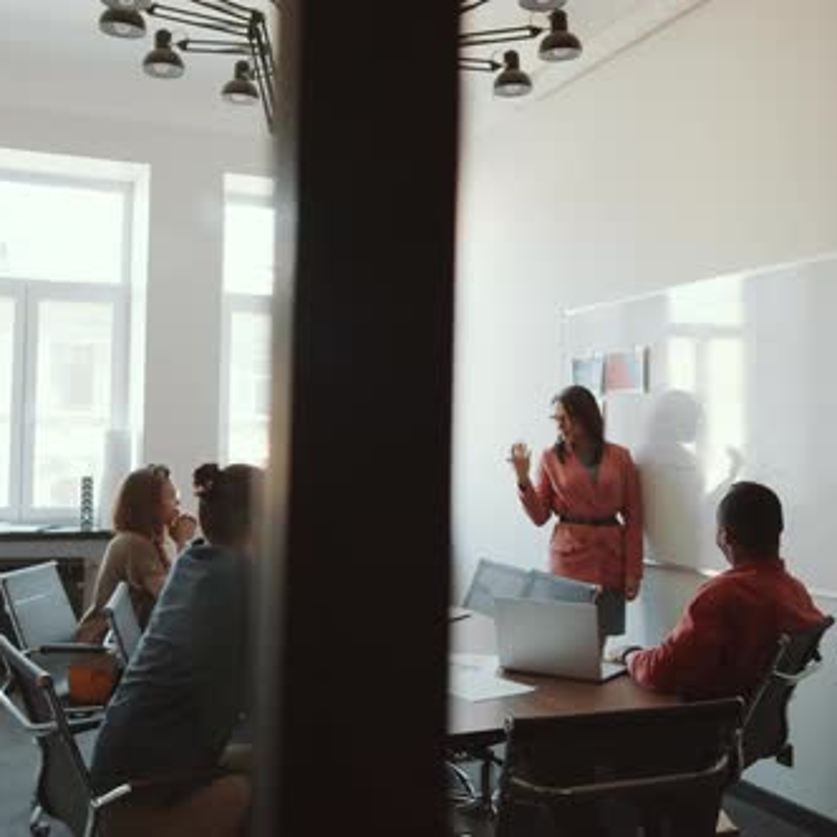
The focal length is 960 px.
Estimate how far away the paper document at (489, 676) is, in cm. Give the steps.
Edges: (450, 685), (535, 688)
Real size: about 20.8 cm
Size in the image = sqrt((535 - 450)^2 + (688 - 685)^2) = 85 px
Depth = focal length * real size / size in the image = 960 * 20.8 / 85 = 234.9 cm
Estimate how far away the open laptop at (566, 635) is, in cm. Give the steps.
Edges: (498, 658), (622, 666)
Real size: about 31.1 cm
Size in the image = sqrt((622 - 498)^2 + (666 - 658)^2) = 124 px
Depth = focal length * real size / size in the image = 960 * 31.1 / 124 = 240.8 cm
